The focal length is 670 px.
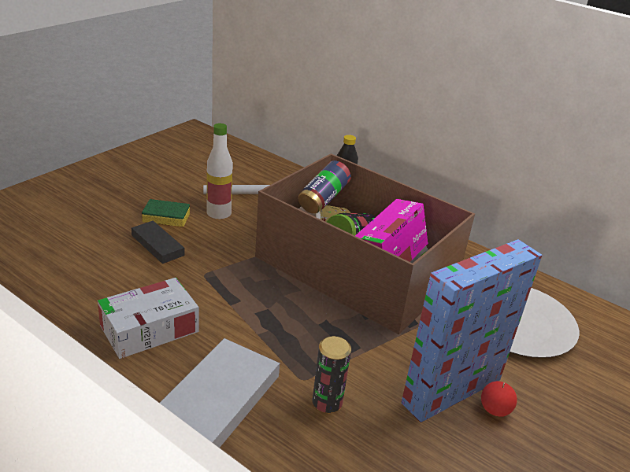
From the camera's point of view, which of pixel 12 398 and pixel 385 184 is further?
pixel 385 184

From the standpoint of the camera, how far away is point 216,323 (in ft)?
4.309

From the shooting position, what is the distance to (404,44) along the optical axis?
1652 millimetres

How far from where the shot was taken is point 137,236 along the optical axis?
1513mm

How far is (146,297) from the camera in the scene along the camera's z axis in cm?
126.2

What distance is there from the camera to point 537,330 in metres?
1.379

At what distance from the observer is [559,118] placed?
4.886 feet

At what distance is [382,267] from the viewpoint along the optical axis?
128.9 centimetres

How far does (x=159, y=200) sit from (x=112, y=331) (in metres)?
0.494

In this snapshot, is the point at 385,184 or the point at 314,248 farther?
the point at 385,184

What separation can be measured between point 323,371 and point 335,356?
41 mm

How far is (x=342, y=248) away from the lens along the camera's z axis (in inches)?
52.59

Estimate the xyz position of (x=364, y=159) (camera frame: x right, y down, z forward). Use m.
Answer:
(0.137, -0.213, 1.870)

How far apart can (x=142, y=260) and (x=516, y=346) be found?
800 millimetres

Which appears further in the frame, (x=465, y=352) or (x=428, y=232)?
(x=428, y=232)

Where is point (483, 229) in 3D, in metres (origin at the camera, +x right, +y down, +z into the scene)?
(0.431, -0.017, 1.723)

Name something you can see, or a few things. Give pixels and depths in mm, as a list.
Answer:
- sponge (166, 212): 1580 mm
- can (331, 374): 1093 mm
- box (148, 317): 1217 mm

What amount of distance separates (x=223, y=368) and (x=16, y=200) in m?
0.785
